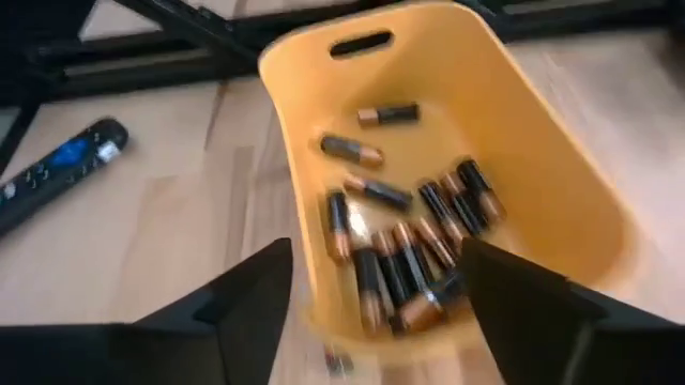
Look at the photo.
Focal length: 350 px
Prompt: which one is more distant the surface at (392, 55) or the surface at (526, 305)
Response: surface at (392, 55)

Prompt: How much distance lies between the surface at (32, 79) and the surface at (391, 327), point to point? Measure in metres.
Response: 0.39

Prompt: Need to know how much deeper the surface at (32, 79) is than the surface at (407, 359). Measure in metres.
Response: 0.13

